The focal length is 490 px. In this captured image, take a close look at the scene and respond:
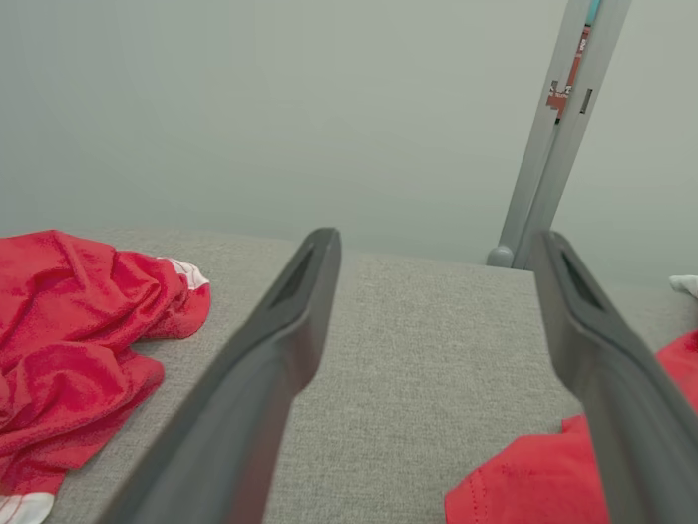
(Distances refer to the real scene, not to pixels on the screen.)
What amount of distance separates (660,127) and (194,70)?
0.637 metres

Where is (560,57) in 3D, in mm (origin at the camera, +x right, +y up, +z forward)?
(276, 268, 585)

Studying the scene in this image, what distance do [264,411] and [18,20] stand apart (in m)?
0.754

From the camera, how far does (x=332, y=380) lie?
0.292 m

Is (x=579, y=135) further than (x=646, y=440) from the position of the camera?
Yes

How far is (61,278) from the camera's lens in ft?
0.959

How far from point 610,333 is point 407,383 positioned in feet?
0.746

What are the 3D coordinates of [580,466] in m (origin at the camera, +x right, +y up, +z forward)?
(0.102, -0.091, 0.210)

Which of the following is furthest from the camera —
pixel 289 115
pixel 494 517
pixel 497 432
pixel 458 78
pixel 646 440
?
pixel 289 115

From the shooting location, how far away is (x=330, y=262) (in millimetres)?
98

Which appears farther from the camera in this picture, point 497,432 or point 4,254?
point 4,254

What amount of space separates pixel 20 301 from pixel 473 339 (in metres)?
0.262

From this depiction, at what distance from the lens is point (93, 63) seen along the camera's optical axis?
0.647 m

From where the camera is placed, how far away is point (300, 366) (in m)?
0.084

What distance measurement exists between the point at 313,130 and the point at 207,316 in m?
0.400

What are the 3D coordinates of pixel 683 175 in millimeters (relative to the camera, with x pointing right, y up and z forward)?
(491, 126, 645)

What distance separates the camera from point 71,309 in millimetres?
274

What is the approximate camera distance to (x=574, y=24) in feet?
1.842

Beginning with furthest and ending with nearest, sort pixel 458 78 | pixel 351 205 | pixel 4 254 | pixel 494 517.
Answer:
pixel 351 205 → pixel 458 78 → pixel 4 254 → pixel 494 517

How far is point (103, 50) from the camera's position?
63.7 cm

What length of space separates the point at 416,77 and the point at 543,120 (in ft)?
0.614

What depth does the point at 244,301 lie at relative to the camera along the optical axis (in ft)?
1.144
